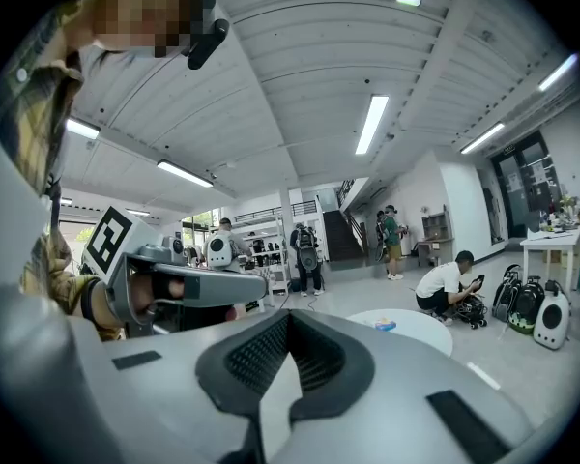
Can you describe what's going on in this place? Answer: This is a bright, workshop-like indoor space with a white ceiling, strip lights and a staircase at the back. Several people are standing around, and one in a white top is crouching on the right beside a small dark wheeled device. Grey gripper parts fill the foreground, with a black-and-white square marker on the left.
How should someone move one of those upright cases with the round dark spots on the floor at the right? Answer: Keep it upright and lift it gently.
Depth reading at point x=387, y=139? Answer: 6.2 ft
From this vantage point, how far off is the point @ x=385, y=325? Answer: 1.6 ft
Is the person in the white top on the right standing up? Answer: No, they're crouching.
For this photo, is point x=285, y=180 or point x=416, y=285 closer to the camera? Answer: Point x=416, y=285
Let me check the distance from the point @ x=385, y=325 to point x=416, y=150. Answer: 13.1 ft
